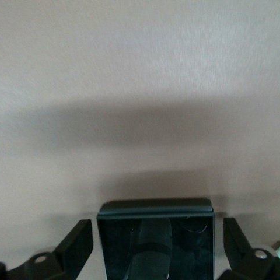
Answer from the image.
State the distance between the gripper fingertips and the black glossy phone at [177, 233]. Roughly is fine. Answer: 1 inch
